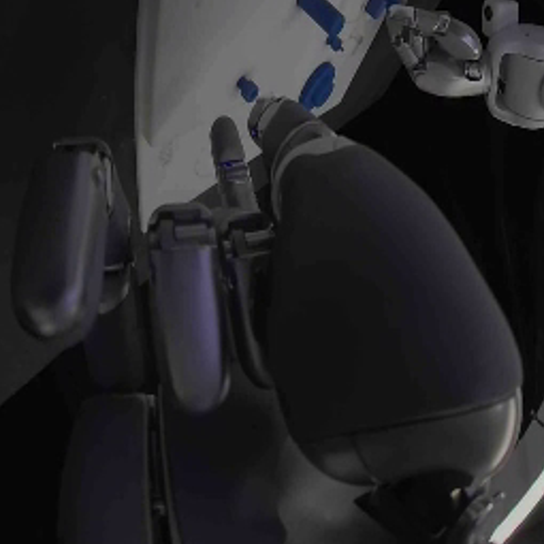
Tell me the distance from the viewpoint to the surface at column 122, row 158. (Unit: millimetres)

191 millimetres

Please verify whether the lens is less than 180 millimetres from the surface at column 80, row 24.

yes

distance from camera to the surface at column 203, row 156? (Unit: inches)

10.2 inches

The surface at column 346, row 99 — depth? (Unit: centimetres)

50.8 centimetres

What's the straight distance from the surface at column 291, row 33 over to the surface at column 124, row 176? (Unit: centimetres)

15.9 centimetres

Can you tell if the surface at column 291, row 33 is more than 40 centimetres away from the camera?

no

